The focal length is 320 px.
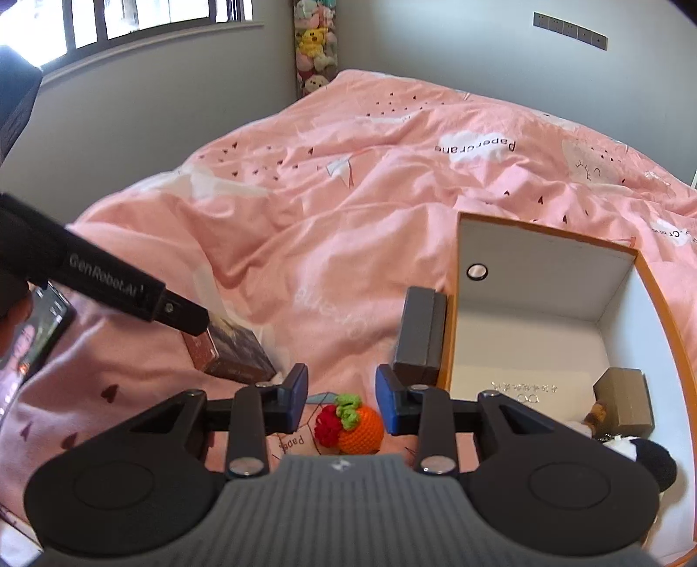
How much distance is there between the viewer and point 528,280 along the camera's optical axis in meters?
0.309

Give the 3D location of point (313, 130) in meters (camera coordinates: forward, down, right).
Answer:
(0.680, -0.374, -0.066)

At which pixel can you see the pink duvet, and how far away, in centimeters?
[348, 209], 41.1 centimeters

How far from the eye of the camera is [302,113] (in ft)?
2.451

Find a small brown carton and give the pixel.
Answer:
(623,401)

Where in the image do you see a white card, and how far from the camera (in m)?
(522, 387), 0.271 m

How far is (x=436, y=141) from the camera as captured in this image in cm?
61.6

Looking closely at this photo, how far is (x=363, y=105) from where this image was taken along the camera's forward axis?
84.7cm

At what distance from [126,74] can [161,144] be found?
403 millimetres

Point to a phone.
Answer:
(34, 331)

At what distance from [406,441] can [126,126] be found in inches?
59.15

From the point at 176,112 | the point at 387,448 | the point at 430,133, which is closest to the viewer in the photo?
the point at 387,448

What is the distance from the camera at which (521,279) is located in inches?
12.25

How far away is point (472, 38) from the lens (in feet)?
4.219

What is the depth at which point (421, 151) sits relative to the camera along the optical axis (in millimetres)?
587

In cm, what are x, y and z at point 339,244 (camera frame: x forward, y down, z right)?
(37.3, -5.7, -0.4)

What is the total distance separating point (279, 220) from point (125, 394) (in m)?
0.303

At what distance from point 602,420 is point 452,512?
0.814 feet

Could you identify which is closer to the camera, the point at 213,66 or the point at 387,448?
the point at 387,448

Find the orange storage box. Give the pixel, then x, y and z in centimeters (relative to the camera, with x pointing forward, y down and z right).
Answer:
(522, 284), at (31.3, -1.1, 19.4)

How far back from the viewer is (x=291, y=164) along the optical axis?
57.2cm

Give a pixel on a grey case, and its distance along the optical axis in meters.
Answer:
(420, 336), 0.232 meters

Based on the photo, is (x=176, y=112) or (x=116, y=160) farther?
(x=176, y=112)
